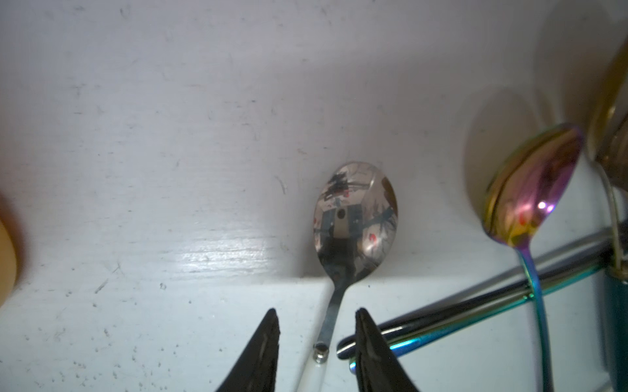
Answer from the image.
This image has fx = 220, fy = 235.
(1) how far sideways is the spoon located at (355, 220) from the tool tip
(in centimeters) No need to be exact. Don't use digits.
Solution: Right two centimetres.
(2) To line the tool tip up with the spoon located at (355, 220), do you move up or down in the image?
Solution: Up.
